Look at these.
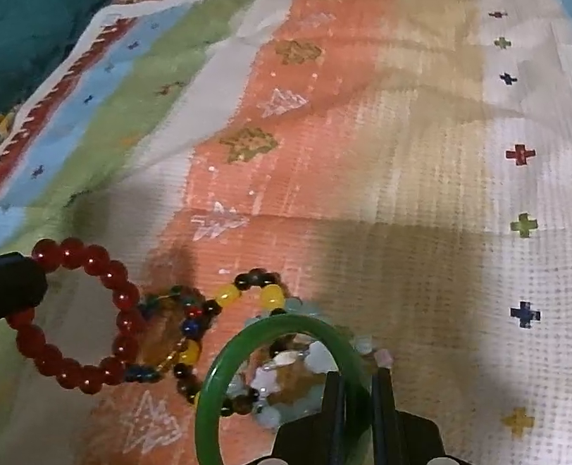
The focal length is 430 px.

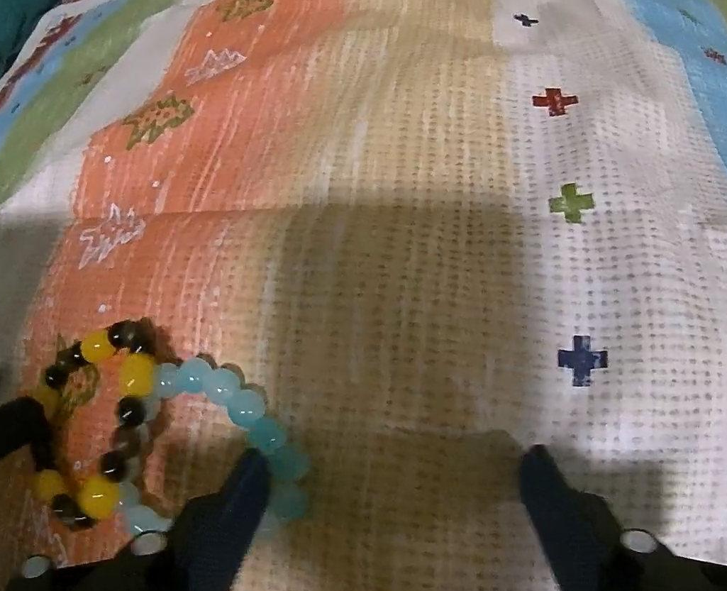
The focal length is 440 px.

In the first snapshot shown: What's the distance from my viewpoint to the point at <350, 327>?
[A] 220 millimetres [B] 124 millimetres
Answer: A
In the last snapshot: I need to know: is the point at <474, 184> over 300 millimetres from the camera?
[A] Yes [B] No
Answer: B
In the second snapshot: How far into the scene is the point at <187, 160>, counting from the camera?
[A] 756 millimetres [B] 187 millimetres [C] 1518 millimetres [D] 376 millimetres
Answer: B
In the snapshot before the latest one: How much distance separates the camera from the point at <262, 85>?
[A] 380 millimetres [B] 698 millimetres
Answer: A
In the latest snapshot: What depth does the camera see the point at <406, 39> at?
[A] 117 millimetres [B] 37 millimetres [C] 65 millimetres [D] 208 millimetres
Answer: D
